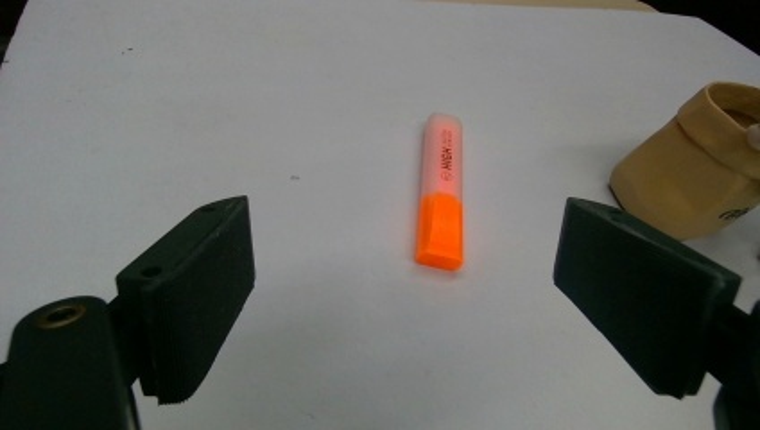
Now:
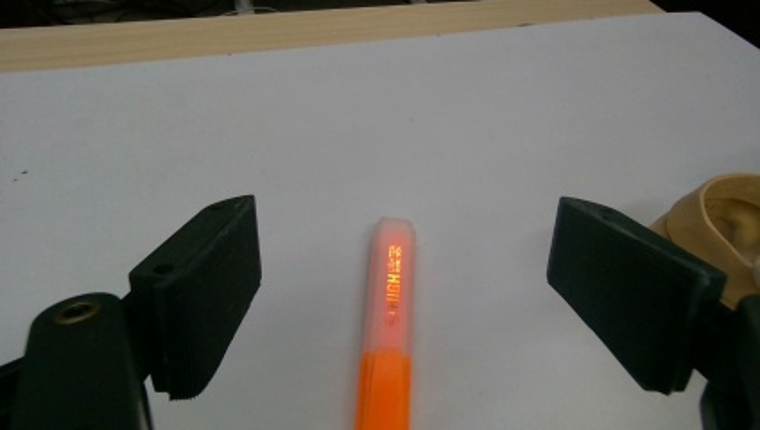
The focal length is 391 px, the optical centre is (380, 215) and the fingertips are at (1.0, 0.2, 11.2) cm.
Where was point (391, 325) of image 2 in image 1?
[446, 179]
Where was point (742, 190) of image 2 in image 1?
[739, 101]
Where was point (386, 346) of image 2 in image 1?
[443, 192]
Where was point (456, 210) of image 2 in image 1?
[493, 122]
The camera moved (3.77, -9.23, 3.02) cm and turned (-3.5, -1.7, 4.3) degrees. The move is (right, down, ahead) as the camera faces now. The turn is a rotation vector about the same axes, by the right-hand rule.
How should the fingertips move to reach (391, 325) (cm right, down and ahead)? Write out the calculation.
Same point in image 1: (446, 179)
Lens distortion: small
Without the rotation = (446, 179) rotated by (3.5, 1.7, -4.3) degrees = (455, 149)
Shift in y = 149 - 325 = -176 px
Pixels from centre = 149 - 215 = -66 px
Depth = (focal length × move down - pixels from centre × move ahead) / shift = (391 × (-9.23) - (-66) × 3.02) / (-176) = (-3608.93 - (-199.32)) / (-176) = -3409.61 / (-176) = 19.4 cm
Right of the camera = (x - centre x) × depth / focal length = (391 - 380) × 19.4 / 391 = 0.5 cm
Down from the camera = (y - centre y) × depth / focal length = (325 - 215) × 19.4 / 391 = 5.5 cm
Offset = (right, down, depth) - fingertips = (0.5, 5.5, 19.4) - (1.0, 0.2, 11.2) = (-0.5, 5.3, 8.2) cm
Between the fingers? no
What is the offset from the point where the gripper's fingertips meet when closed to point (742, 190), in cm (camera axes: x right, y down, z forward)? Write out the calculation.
Same point in image 1: (739, 101)
Lens distortion: small
Without the rotation = (739, 101) rotated by (3.5, 1.7, -4.3) degrees = (758, 42)
Shift in y = 42 - 190 = -148 px
Pixels from centre = 42 - 215 = -173 px
Depth = (focal length × move down - pixels from centre × move ahead) / shift = (391 × (-9.23) - (-173) × 3.02) / (-148) = (-3608.93 - (-522.46)) / (-148) = -3086.47 / (-148) = 20.9 cm
Right of the camera ≈ 19.6 cm
Down from the camera ≈ -1.3 cm
Offset = (right, down, depth) - fingertips = (19.6, -1.3, 20.9) - (1.0, 0.2, 11.2) = (18.6, -1.5, 9.7) cm
Between the fingers? no
